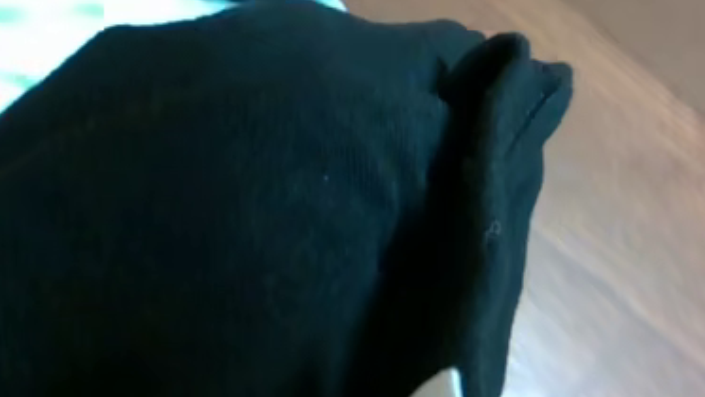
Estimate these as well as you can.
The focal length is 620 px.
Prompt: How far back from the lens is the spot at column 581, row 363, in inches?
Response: 16.5 inches

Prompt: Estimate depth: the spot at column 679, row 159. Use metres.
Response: 0.480 metres

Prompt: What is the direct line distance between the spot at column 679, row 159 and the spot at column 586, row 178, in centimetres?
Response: 8.1 centimetres

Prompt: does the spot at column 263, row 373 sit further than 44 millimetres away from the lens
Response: yes

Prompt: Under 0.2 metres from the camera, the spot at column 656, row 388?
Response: no

